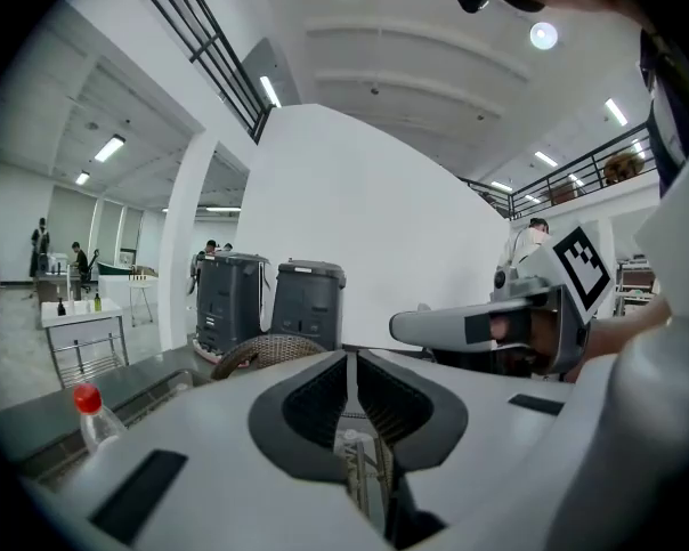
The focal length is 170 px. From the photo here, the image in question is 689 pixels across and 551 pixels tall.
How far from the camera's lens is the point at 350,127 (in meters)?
2.024

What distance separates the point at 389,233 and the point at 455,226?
3.049 ft

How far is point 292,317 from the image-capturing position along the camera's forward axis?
1.325 meters

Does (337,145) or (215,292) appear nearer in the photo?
(215,292)

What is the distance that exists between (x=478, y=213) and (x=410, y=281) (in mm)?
1431

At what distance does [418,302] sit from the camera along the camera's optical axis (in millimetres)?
2021

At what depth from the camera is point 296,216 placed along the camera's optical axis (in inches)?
82.63

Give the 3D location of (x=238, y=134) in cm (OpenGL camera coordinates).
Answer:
(-138.5, 181.9, -164.3)

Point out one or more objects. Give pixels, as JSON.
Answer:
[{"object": "red cap", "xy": [87, 398]}]

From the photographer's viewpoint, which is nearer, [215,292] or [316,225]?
[215,292]

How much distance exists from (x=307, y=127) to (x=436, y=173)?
200.8cm

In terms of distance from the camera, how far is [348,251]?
2.063 metres

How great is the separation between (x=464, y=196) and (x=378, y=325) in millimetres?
2131

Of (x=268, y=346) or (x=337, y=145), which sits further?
(x=337, y=145)

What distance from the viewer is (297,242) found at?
6.894 ft

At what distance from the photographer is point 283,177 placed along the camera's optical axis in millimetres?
2103

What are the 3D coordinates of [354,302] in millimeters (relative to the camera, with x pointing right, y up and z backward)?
(116, -331, -2061)

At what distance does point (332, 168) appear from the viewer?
6.738 ft
